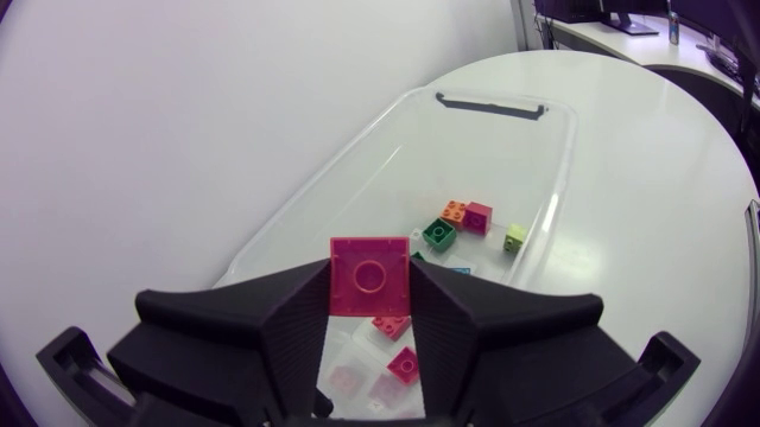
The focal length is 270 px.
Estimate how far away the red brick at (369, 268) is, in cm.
10.6
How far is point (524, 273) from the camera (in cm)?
11.0
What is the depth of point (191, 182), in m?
0.385
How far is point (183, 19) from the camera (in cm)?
27.8
